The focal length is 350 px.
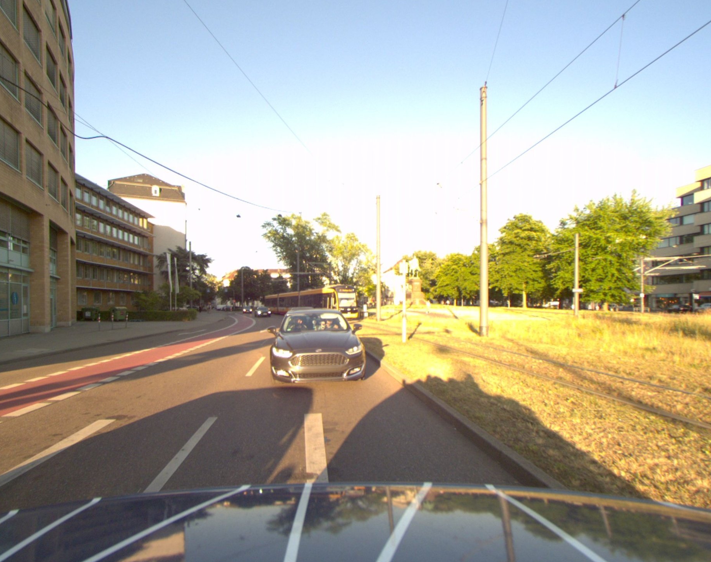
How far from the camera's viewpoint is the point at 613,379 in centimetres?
848

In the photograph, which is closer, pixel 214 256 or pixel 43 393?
pixel 43 393

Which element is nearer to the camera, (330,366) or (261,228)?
(330,366)

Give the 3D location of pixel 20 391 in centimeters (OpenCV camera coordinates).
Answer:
(-723, 237, 653)

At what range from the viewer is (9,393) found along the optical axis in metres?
6.37

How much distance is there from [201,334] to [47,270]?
9587 mm

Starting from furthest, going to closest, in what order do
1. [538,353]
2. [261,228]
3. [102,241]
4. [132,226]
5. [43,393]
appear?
[261,228], [132,226], [102,241], [538,353], [43,393]

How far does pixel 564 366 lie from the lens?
1003cm

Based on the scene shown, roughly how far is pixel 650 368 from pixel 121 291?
54115mm

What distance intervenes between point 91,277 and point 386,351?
4332 cm

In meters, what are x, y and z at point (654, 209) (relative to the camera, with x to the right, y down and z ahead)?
(35.56, -8.40, 49.04)

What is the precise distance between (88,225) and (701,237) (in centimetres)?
9765

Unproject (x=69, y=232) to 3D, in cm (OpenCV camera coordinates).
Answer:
(-2091, -359, 2335)

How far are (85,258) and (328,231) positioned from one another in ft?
135

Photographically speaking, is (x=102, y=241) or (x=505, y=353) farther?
(x=102, y=241)

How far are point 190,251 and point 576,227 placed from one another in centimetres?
5754

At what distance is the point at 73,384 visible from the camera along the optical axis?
7139 mm

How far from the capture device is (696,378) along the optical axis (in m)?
8.61

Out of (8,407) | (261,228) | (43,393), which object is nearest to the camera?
(8,407)

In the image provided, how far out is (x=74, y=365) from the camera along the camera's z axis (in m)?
9.85

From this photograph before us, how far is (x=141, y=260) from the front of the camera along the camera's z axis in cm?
5408

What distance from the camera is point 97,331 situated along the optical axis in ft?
65.1

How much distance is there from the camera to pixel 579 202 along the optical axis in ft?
186
